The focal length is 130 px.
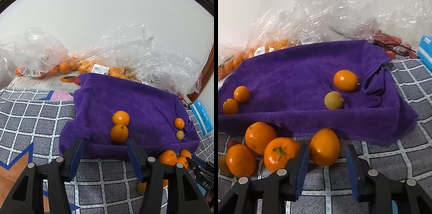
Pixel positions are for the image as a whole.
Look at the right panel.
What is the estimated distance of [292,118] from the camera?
139 millimetres

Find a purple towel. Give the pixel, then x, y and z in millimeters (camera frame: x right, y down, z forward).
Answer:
[292, 81], at (-62, -48, 237)

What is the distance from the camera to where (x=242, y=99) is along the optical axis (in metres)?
0.208

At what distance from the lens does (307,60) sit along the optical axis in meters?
0.282

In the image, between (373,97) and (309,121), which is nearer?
(309,121)

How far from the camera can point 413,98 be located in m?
0.173

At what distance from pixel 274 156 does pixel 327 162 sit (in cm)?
5.0

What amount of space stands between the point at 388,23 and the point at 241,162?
450 millimetres

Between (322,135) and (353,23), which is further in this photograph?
(353,23)

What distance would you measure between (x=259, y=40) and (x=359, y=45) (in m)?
0.301

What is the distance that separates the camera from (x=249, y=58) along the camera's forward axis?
0.981ft

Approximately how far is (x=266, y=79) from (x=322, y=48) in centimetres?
14.0

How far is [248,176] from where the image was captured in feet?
0.401

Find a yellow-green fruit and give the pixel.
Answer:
(333, 100)

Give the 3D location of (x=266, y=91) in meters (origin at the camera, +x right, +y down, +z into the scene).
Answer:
(-0.111, -0.031, 0.230)

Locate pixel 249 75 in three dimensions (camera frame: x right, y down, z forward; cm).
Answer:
(-19.0, -8.2, 28.0)

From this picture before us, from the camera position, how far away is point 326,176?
0.395ft

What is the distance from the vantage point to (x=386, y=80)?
160mm

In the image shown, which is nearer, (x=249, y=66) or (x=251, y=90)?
(x=251, y=90)
